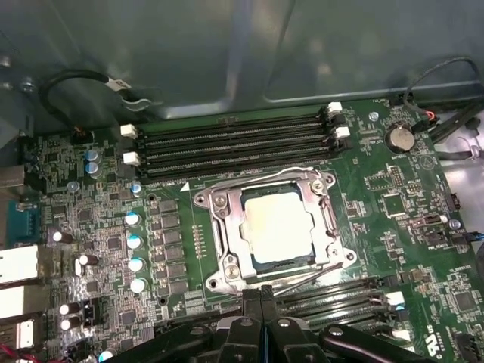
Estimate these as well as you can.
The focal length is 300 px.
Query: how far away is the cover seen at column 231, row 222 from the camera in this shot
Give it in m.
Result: 0.197 meters
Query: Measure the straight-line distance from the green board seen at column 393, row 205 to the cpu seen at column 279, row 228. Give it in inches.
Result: 3.6 inches
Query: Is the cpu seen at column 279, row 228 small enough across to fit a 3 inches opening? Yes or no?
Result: Yes
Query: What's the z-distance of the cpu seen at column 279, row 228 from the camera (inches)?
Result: 7.8 inches
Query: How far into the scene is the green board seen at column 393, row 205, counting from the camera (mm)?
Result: 220 millimeters
